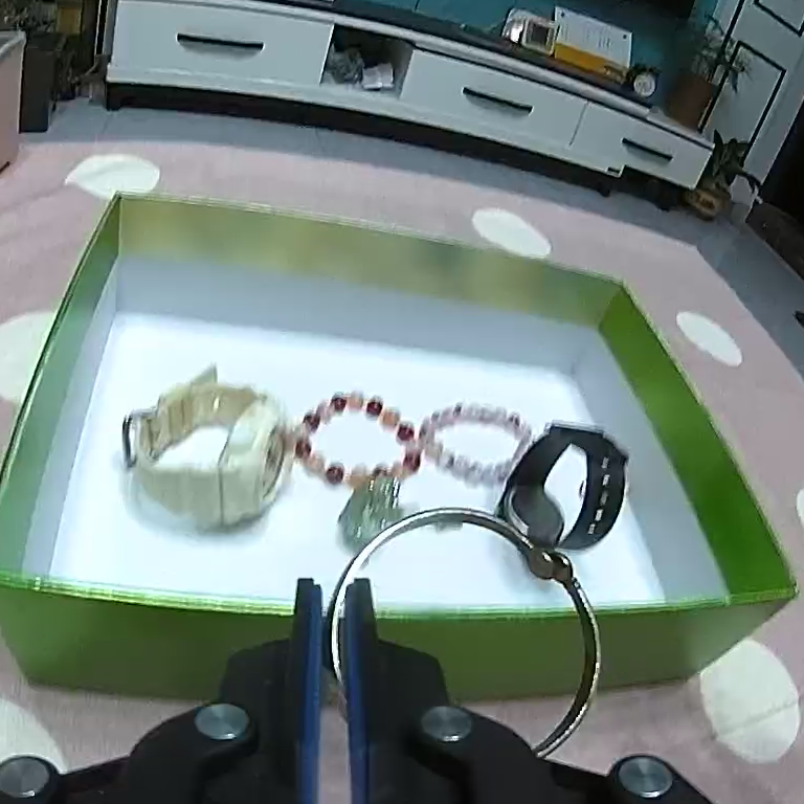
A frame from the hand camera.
Question: If the image were rotated 180 degrees, which side of the black watch at <529, 508> would the cream watch at <221, 493> be on, right or left?
Options: left | right
Answer: right

Question: If the photo were flipped vertically, which side would the black watch at <529, 508> be on, right or left?
Options: right | left
Answer: right

Question: If an object sitting exactly at the photo's centre swapped places with the cream watch at <221, 493>, which way would that object move, right or left?
Options: right | left
Answer: left

